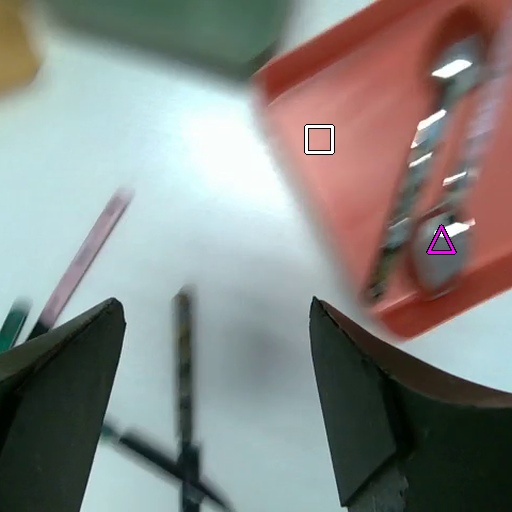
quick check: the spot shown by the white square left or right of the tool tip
right
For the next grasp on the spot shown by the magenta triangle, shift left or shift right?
That's right.
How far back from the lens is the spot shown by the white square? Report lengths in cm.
That's 29.2 cm.
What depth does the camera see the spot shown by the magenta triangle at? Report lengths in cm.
Approximately 27.8 cm.
